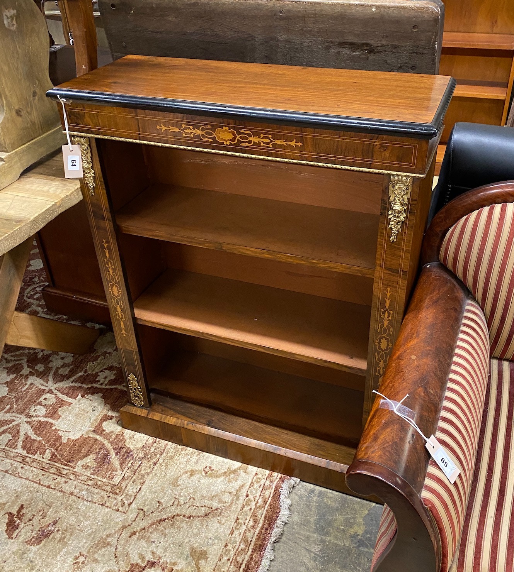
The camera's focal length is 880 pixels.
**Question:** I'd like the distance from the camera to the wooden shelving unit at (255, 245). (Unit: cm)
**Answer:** approx. 173 cm

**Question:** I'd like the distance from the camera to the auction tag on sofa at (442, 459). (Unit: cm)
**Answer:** approx. 138 cm

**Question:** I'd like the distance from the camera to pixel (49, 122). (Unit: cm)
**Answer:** approx. 195 cm

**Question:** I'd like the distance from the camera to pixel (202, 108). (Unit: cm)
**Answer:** approx. 153 cm

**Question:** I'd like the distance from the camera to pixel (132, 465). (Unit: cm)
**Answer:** approx. 203 cm

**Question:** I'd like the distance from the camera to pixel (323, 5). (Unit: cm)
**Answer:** approx. 173 cm

